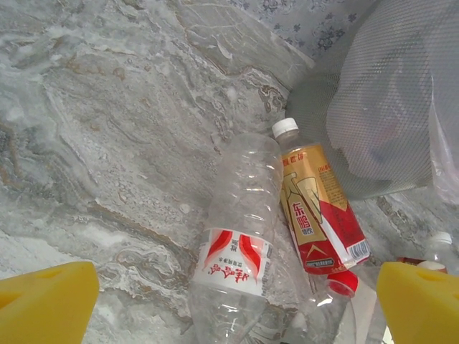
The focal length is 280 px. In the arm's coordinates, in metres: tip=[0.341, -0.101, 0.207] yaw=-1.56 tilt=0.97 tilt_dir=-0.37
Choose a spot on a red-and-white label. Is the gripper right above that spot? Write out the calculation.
Red-and-white label: pixel (234, 261)
Where the gripper would land: (135, 290)
Error right in the picture ≈ 0.065 m
Error up in the picture ≈ 0.021 m
Picture right, in the arm's axes = (cos(yaw), sin(yaw)) = (cos(-1.56), sin(-1.56)) = (0.011, -1.000)
Picture up, in the arm's axes = (-sin(yaw), cos(yaw)) = (1.000, 0.011)
Move = error right × picture right + error up × picture up = 0.065 × (0.011, -1.000) + 0.021 × (1.000, 0.011) = (0.022, -0.065) m
Target = tip + move = (0.341, -0.101) + (0.022, -0.065) = (0.363, -0.166) m
Length of the move = √(0.022² + (-0.065)²) = 0.069 m
Lined up (within 0.02 m)? 0.069 ≥ 0.02, so no
